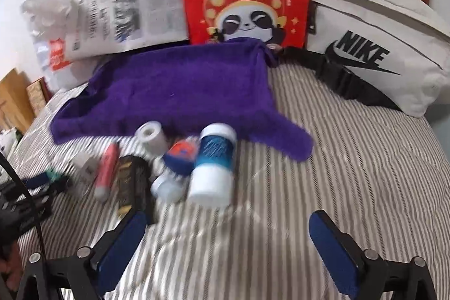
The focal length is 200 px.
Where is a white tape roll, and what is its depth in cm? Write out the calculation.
Location: (150, 134)
Edge pixels: (143, 145), (164, 133)
Apparent size = sqrt((164 - 143)^2 + (145 - 133)^2) = 24 px
Actual size: about 2.6 cm
Depth = focal length * actual size / apparent size = 200 * 2.6 / 24 = 21.7 cm
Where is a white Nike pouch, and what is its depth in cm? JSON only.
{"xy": [379, 46], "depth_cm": 20.9}
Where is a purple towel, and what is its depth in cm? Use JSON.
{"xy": [188, 89], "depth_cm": 29.5}
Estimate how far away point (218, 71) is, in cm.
32.2
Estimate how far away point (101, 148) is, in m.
0.241
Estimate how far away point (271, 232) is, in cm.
16.0
